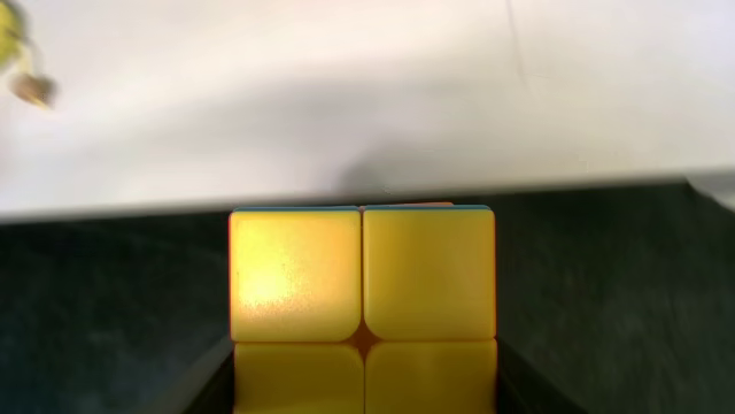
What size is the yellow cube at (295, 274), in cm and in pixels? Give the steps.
Real size: about 2.4 cm
Edge pixels: (295, 208), (295, 340)
Apparent size = 340 - 208 = 132 px
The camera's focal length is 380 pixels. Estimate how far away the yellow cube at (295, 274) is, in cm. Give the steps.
Distance from the camera = focal length * real size / apparent size = 380 * 2.4 / 132 = 6.9 cm
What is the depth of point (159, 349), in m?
0.235
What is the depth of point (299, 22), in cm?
19.8
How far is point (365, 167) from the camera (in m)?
0.184
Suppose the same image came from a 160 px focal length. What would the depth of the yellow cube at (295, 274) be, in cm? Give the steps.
Distance from the camera = focal length * real size / apparent size = 160 * 2.4 / 132 = 2.9 cm
